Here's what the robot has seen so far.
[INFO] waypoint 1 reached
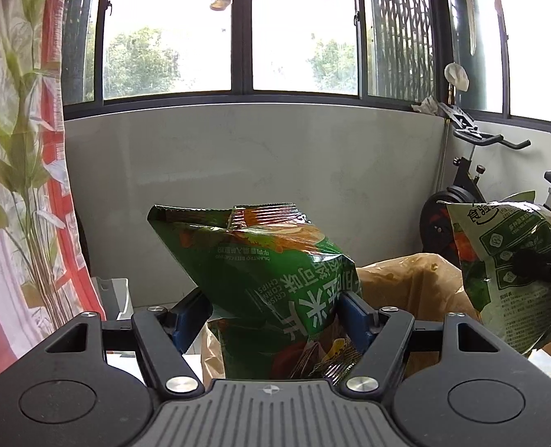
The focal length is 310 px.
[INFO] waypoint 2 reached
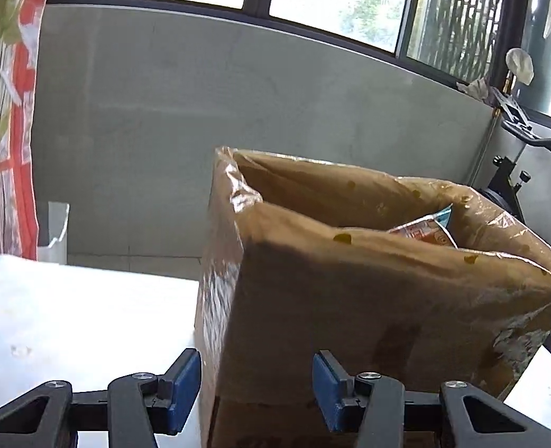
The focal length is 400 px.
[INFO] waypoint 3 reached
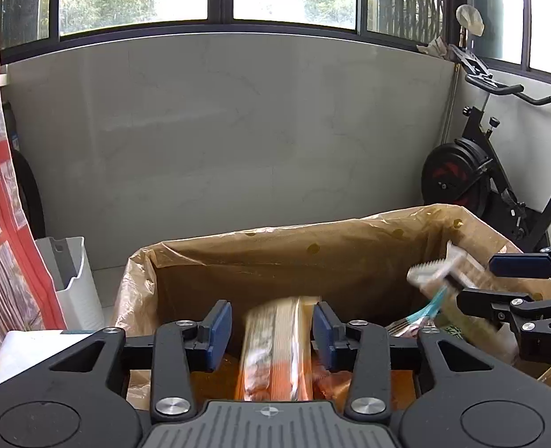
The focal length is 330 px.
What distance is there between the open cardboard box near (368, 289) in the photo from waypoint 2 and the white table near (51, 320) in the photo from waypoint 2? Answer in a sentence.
The open cardboard box near (368, 289) in the photo from waypoint 2 and the white table near (51, 320) in the photo from waypoint 2 are 0.4 metres apart.

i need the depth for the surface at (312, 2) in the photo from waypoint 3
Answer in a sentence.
The surface at (312, 2) in the photo from waypoint 3 appears at a camera distance of 1.3 metres.

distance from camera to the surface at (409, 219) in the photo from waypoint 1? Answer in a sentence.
Looking through the camera, the surface at (409, 219) in the photo from waypoint 1 is about 1.9 metres away.

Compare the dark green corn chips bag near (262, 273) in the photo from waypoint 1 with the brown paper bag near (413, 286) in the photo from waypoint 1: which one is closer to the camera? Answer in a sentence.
Weighing the dark green corn chips bag near (262, 273) in the photo from waypoint 1 against the brown paper bag near (413, 286) in the photo from waypoint 1 for camera distance, the nearer is the dark green corn chips bag.

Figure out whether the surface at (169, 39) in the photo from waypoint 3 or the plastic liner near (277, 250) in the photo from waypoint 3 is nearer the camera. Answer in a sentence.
Of the plastic liner near (277, 250) in the photo from waypoint 3 and the surface at (169, 39) in the photo from waypoint 3, the camera is closer to the plastic liner near (277, 250) in the photo from waypoint 3.

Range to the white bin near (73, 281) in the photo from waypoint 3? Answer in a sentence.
The white bin near (73, 281) in the photo from waypoint 3 is at a depth of 0.8 metres.

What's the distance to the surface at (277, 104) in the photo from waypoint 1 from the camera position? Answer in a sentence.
The surface at (277, 104) in the photo from waypoint 1 is at a depth of 1.4 metres.

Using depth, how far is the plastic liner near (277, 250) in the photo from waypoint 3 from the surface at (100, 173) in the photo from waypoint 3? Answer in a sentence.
The distance separating the plastic liner near (277, 250) in the photo from waypoint 3 and the surface at (100, 173) in the photo from waypoint 3 is roughly 1.2 metres.

